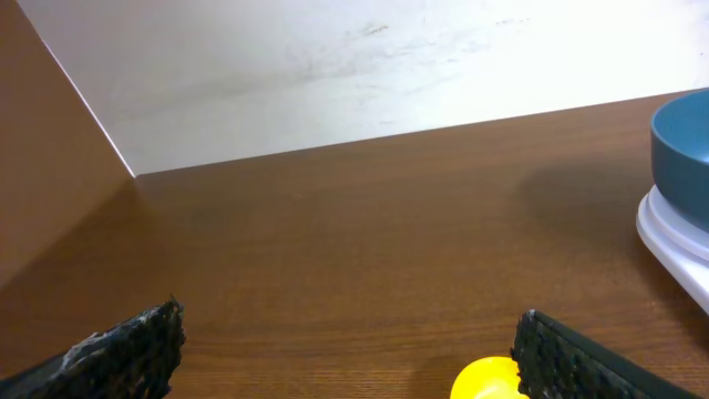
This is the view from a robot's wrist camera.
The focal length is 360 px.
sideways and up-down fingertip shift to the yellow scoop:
right by 81 millimetres, down by 119 millimetres
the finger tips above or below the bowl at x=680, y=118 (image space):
below
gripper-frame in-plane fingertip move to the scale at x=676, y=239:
right by 241 millimetres, down by 72 millimetres
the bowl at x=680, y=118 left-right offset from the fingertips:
right by 276 millimetres
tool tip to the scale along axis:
156 millimetres
